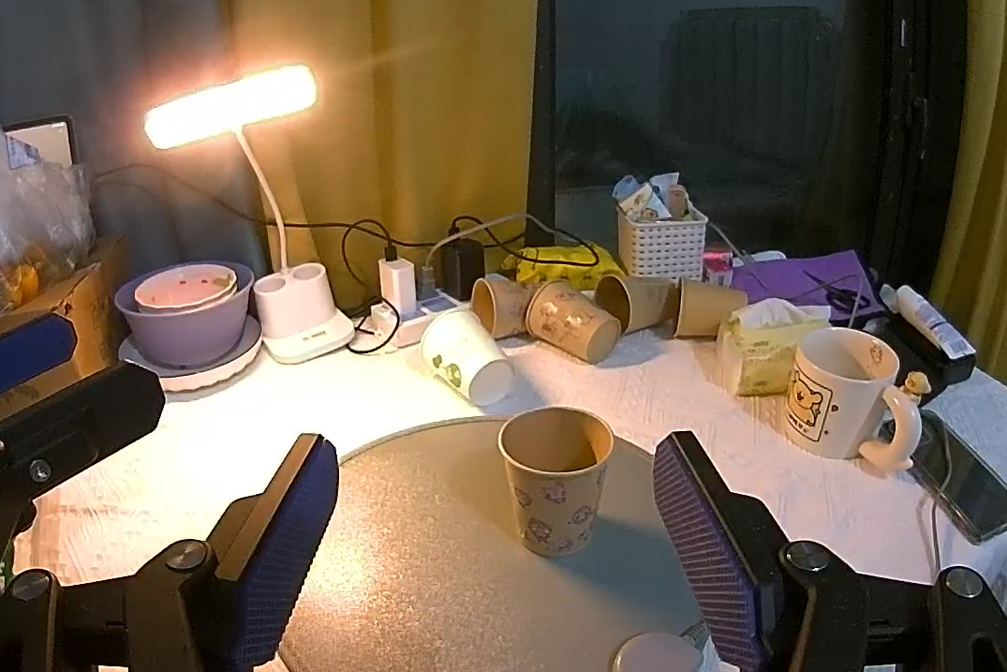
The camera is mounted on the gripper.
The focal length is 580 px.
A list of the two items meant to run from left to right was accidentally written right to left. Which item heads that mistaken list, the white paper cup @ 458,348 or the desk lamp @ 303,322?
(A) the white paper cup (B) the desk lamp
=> (A)
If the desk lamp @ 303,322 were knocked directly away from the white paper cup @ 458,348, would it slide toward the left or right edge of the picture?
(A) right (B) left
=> (B)
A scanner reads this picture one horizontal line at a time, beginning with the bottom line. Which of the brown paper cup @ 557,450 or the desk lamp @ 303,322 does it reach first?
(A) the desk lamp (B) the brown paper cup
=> (B)
